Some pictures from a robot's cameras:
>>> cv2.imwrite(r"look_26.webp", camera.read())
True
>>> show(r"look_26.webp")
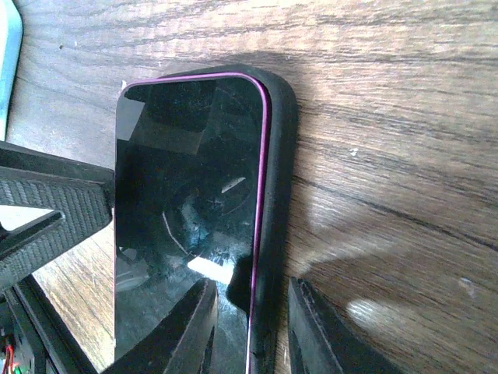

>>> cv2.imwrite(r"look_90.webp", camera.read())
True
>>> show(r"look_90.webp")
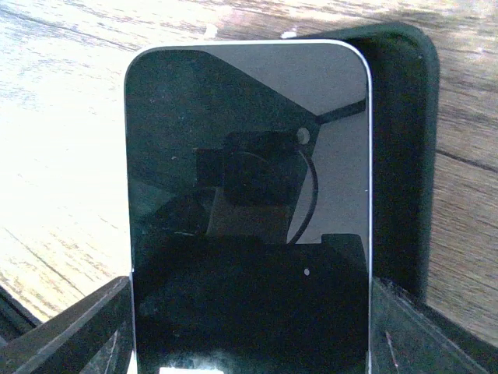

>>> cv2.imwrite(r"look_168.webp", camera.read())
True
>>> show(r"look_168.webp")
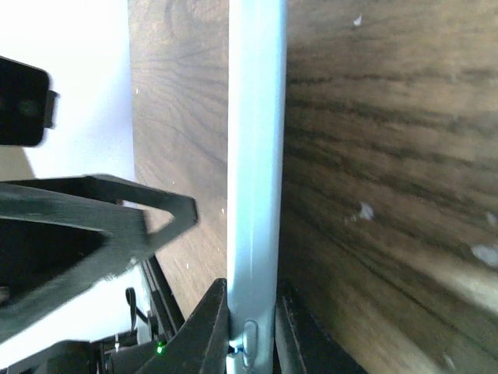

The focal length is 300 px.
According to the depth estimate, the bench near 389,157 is 8.4 cm from the camera.
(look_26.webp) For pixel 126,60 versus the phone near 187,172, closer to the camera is the phone near 187,172.
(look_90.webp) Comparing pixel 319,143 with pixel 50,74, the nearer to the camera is pixel 319,143.
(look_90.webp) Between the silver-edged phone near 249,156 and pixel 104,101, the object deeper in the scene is pixel 104,101.
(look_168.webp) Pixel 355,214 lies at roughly 9.7 cm from the camera.
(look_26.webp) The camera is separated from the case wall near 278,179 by 8.7 cm.
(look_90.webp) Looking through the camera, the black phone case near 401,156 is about 9.0 cm away.
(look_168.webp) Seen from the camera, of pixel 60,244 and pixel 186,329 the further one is pixel 60,244.
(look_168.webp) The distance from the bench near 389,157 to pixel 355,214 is 2.2 cm.
